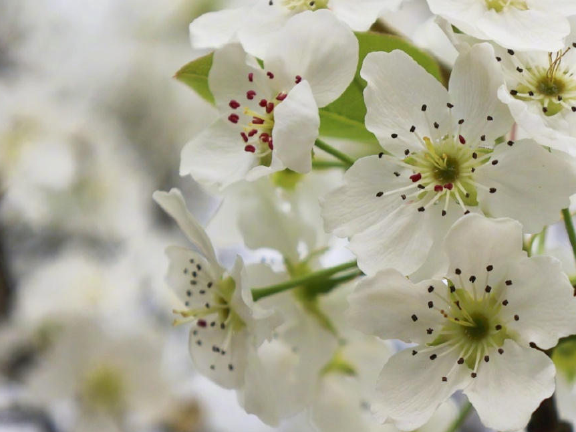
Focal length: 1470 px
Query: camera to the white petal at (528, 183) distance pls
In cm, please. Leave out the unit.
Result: 15.8
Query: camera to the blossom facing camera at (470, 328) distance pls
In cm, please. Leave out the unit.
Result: 16.4
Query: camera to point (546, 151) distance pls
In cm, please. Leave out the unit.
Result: 15.8
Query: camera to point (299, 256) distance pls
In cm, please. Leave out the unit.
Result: 18.5
